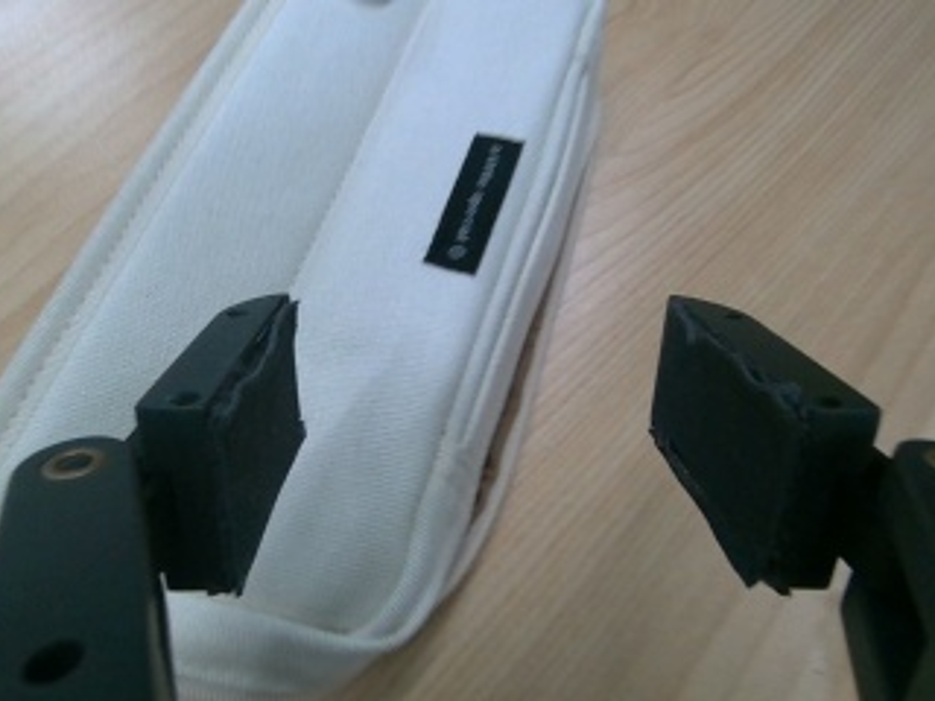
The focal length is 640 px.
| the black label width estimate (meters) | 0.017 |
